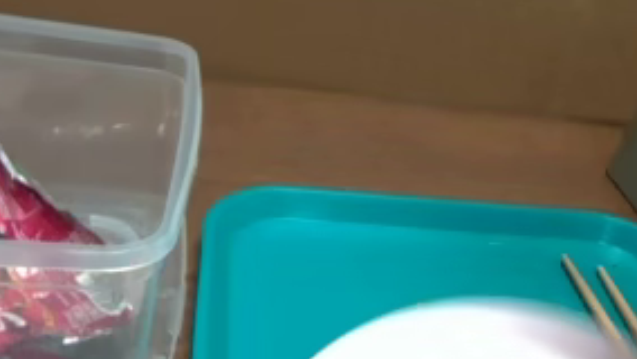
Need depth of the surface at (413, 79) from the camera. Roughly is fine.

Roughly 63 centimeters.

Find the depth of the surface at (12, 326). Roughly is fine.

The surface at (12, 326) sits about 24 centimeters away.

Between the surface at (124, 173) and the surface at (209, 81), how much farther out is the latter? Roughly is fine.

20 centimeters behind.

Tell me which of the surface at (113, 111) and the surface at (615, 194) sits nearer to the lens.

That would be the surface at (113, 111).

Work out how far the surface at (411, 171) is from the camera's viewpoint. Roughly is fine.

It's roughly 53 centimeters from the lens.

Now find how far the surface at (124, 173) is from the surface at (411, 171). Roughly is fine.

Straight line: 21 centimeters.

